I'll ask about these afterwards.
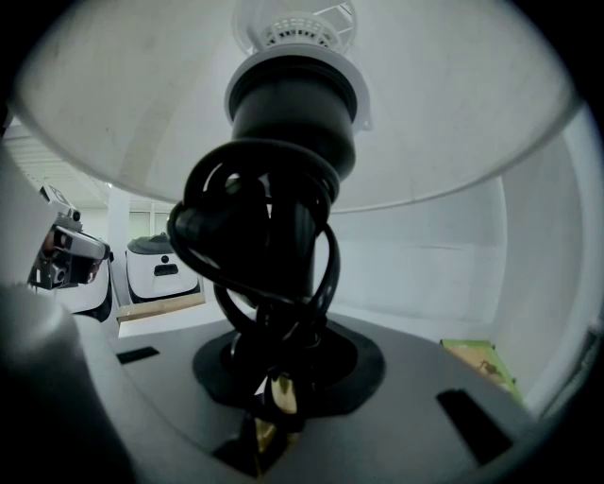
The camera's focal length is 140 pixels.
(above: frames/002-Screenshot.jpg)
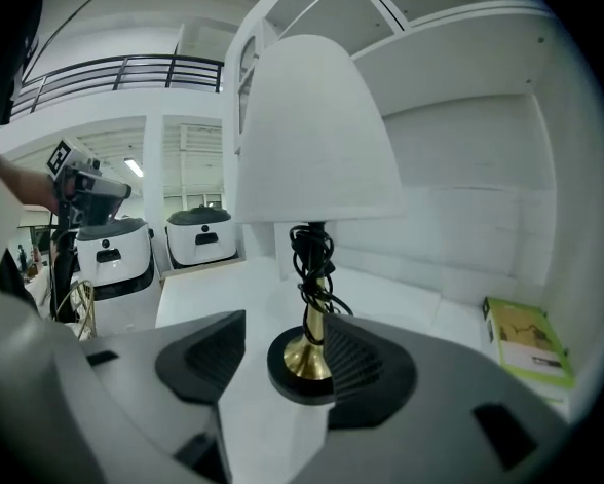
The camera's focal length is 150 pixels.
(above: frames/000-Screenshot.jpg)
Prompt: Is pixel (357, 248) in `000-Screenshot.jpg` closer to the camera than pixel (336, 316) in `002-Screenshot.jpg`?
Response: no

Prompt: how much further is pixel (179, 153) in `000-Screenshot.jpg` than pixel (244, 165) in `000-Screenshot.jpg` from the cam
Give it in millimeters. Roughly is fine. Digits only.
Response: 2209

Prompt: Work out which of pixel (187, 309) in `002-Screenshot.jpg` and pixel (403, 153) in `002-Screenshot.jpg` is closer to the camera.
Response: pixel (403, 153) in `002-Screenshot.jpg`

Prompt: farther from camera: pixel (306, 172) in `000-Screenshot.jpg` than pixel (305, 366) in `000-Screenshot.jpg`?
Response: no

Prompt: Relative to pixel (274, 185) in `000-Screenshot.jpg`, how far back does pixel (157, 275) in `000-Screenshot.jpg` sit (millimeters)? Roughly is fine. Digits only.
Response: 795

